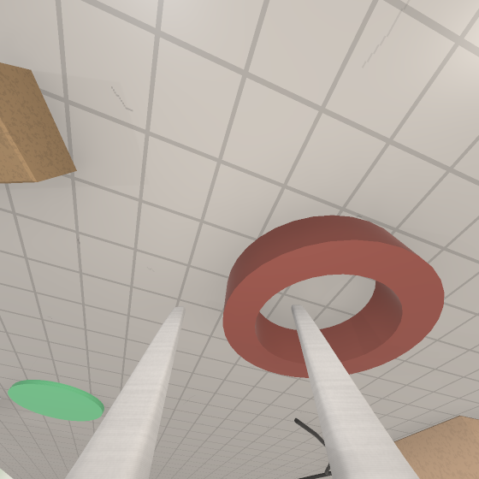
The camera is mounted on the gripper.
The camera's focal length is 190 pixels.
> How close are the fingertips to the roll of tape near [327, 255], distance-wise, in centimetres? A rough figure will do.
7
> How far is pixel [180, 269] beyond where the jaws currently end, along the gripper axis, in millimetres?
11
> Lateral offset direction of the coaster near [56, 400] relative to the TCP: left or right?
left
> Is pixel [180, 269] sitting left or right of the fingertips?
left
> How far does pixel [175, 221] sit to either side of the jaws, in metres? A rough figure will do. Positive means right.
-0.03
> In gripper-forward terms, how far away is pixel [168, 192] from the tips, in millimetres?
14
